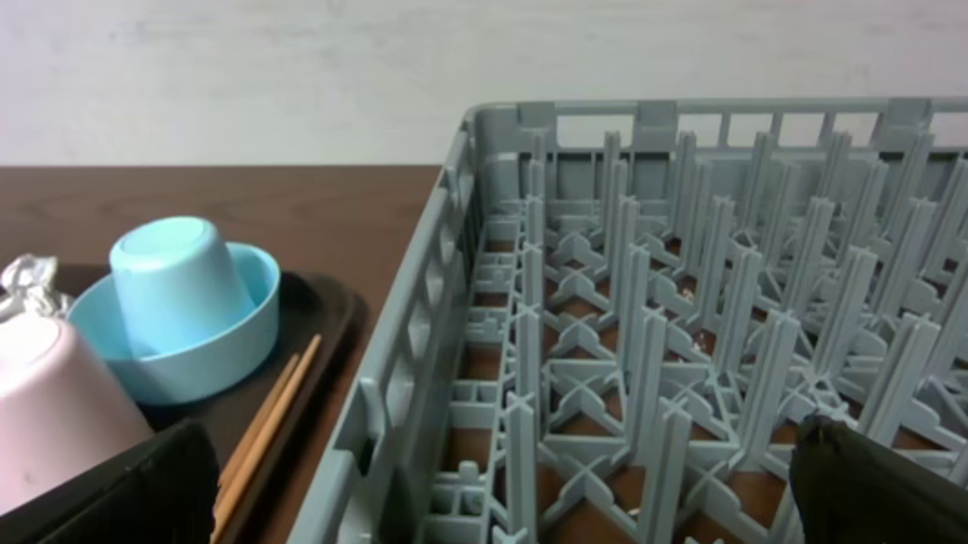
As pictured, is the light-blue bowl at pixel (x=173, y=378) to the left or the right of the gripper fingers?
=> left
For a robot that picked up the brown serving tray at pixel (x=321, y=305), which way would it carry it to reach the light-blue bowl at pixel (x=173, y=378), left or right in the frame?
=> left
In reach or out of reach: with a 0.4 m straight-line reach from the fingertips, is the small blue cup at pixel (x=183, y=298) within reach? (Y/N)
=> Y
